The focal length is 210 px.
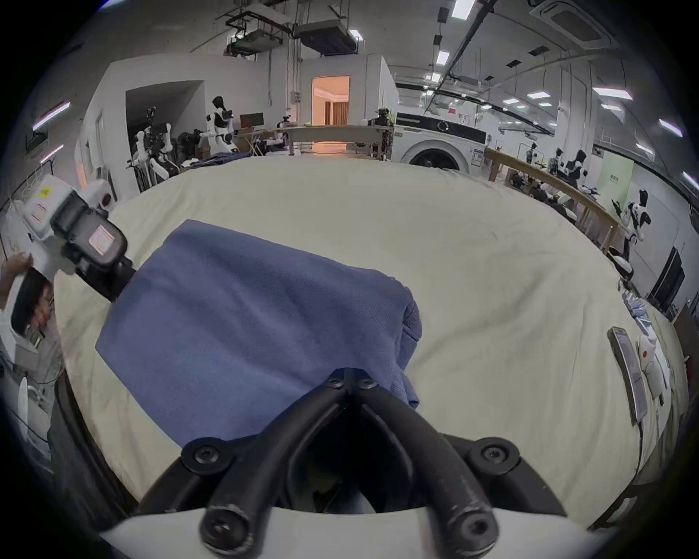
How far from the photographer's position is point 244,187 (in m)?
0.44

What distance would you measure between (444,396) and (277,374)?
0.13 m

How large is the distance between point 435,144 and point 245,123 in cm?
492.6

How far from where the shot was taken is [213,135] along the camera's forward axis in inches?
96.92

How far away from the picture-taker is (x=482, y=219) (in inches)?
13.47

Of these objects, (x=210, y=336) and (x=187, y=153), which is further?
(x=187, y=153)

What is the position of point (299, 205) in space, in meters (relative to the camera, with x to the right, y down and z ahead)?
(-0.086, -0.126, 0.334)

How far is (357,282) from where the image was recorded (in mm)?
189

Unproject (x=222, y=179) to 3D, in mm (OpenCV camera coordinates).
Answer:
(-398, -315, 524)

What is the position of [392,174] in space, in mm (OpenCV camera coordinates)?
(129, -315, 558)

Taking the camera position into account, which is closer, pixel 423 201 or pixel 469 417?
pixel 469 417

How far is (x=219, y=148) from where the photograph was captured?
8.979 ft

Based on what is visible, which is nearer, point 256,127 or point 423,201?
point 423,201

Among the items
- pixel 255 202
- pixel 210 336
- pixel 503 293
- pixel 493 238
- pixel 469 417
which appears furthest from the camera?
pixel 255 202

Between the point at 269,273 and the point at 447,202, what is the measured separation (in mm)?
385

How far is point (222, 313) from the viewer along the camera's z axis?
0.18m

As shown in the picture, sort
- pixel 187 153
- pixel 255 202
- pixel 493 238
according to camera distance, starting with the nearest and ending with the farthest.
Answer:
pixel 493 238 → pixel 255 202 → pixel 187 153

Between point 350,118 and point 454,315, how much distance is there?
651.3cm

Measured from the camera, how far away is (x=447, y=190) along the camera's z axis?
466 mm

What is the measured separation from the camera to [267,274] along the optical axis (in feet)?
0.62

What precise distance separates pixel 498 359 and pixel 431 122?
4.399 feet

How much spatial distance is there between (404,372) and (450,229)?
24.8 cm

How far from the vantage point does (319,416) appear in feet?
0.32
